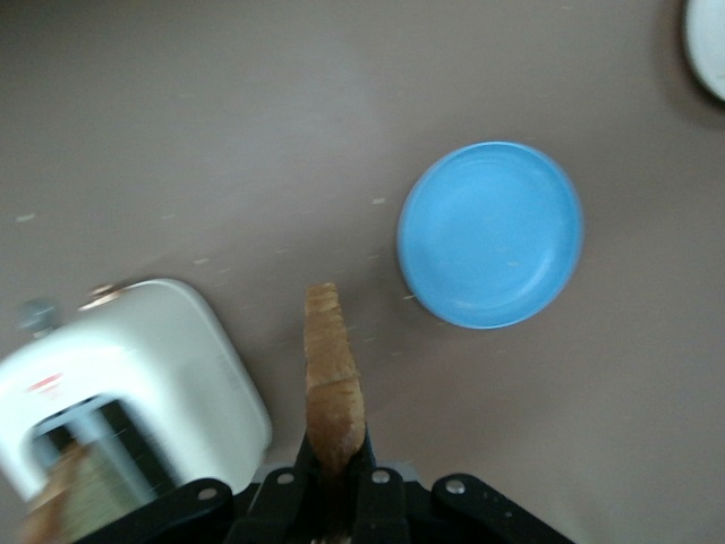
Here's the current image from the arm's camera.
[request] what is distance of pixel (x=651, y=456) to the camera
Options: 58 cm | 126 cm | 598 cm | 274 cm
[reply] 58 cm
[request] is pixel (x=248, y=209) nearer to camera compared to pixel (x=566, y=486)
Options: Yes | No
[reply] Yes
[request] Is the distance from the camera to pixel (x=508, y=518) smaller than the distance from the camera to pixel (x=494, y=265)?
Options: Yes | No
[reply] Yes
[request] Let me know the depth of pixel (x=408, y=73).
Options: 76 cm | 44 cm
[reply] 44 cm
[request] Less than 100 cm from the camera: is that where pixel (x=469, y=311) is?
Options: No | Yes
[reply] Yes
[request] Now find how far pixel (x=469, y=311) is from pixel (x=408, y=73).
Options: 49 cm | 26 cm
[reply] 26 cm
